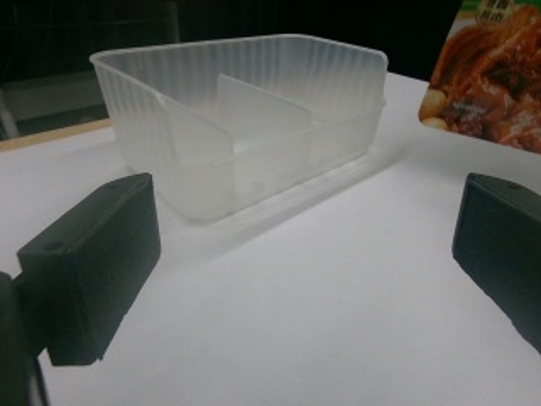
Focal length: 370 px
(1) Any idea how far the spot at pixel 26,68 is from the spot at pixel 0,227? Use inches.
Solution: around 66.4 inches
(2) Is the spot at pixel 26,68 more distant from the camera than 100 inches?
Solution: no
(3) Is the camera closer to the spot at pixel 217,212 than to the spot at pixel 354,80?
Solution: yes
(4) How far is the spot at pixel 0,227 from where the picture was taken? Use inches.
Solution: around 10.0 inches
(5) How far into the scene is the spot at pixel 259,164, counting from the camera? Use inches.
Solution: around 10.4 inches
(6) What is the depth value of the spot at pixel 516,202? Use inches.
Solution: around 2.8 inches
